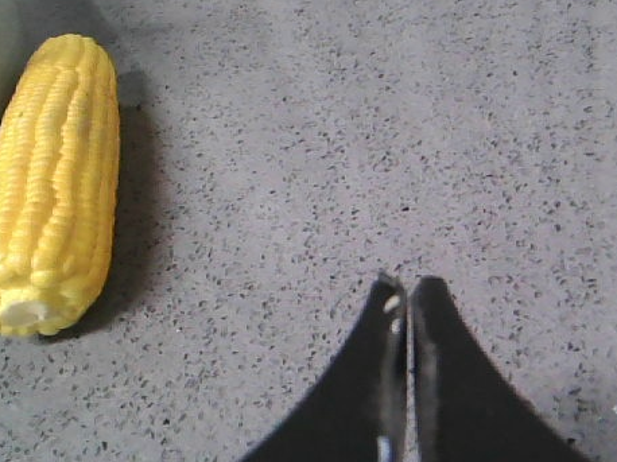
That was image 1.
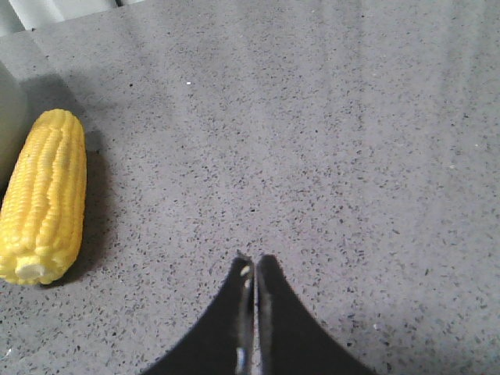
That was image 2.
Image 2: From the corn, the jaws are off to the right as seen in the photo.
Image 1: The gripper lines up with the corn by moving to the left.
